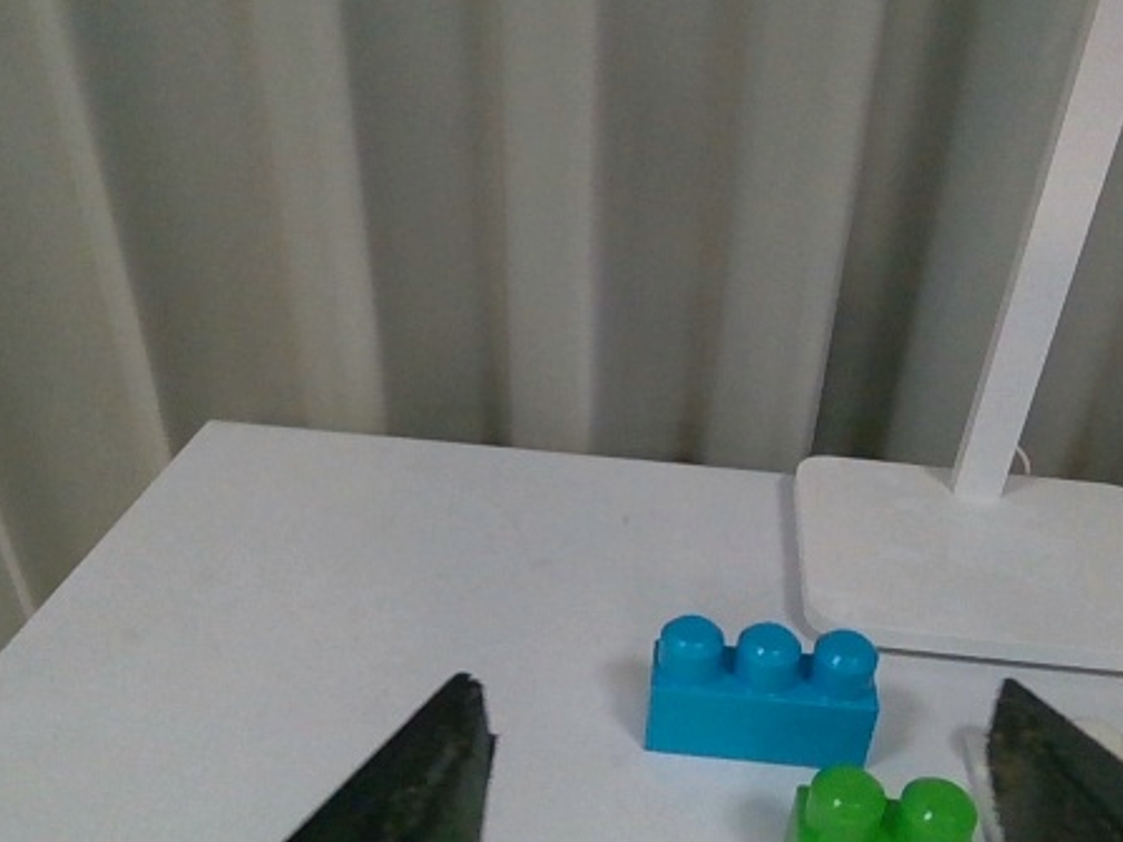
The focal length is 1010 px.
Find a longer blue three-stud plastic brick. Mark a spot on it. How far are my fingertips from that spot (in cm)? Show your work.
Where the fingertips would meet: at (732, 704), depth ~ 10.2 cm
Longer blue three-stud plastic brick: at (764, 702), depth ~ 41.6 cm
Ahead = object depth - fingertip depth = 41.6 - 10.2 = 31.4 cm
Right of the fingertips ~ 4.5 cm
Down from the fingertips ~ 5.6 cm
Straight-line distance = sqrt(ahead**2 + right**2 + down**2) = sqrt(31.4**2 + 4.5**2 + 5.6**2) = 32.2 cm
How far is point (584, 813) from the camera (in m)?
0.41
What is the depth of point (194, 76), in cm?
61.9
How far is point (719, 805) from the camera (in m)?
0.42
